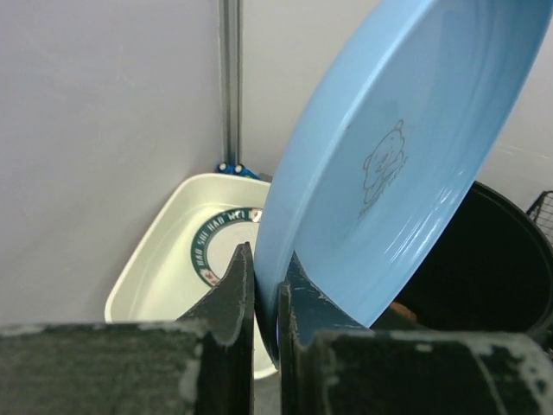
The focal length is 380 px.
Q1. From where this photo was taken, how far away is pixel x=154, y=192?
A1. 0.623 meters

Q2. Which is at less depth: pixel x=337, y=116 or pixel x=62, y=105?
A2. pixel x=337, y=116

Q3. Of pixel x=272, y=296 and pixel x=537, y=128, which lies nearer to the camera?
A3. pixel x=272, y=296

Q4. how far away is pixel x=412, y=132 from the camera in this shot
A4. 0.184 meters

